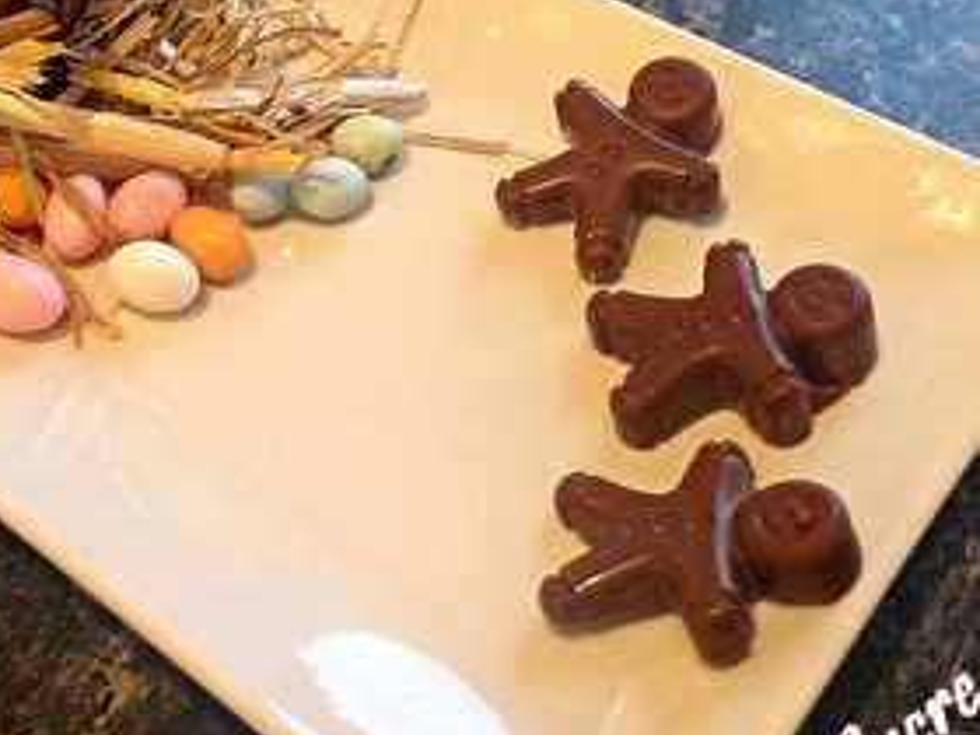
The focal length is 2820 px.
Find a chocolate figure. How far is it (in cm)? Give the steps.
Position in the image: (701, 551)
Endpoints: (540, 586), (855, 540)
Size in pixels = √((855 − 540)² + (586 − 540)²) = 318 px
Physical size ≈ 5.5 cm
Distance = focal length × physical size ÷ size in pixels = 2820 × 5.5 ÷ 318 = 48.8 cm
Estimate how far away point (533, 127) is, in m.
0.585
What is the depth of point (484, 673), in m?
0.489
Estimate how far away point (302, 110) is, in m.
0.586
